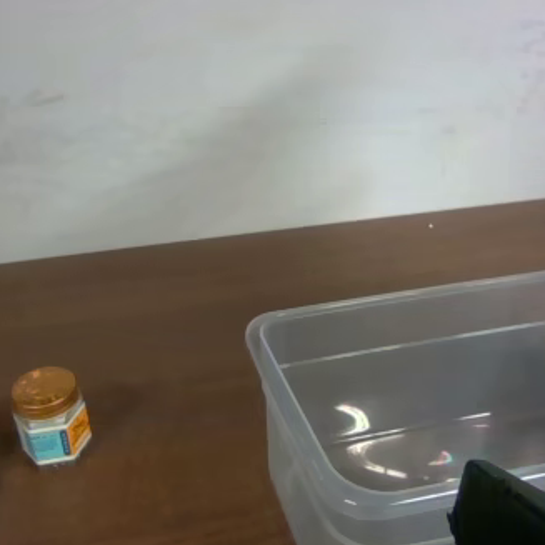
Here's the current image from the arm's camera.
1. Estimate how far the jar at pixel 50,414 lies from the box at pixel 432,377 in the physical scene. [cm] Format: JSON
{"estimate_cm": 22.8}
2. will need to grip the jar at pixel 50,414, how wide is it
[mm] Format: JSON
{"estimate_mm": 40}
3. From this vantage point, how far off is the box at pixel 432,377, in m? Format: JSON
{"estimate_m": 0.322}
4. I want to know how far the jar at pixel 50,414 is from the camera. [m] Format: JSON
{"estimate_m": 0.318}
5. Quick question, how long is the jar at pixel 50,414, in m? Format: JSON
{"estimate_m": 0.059}
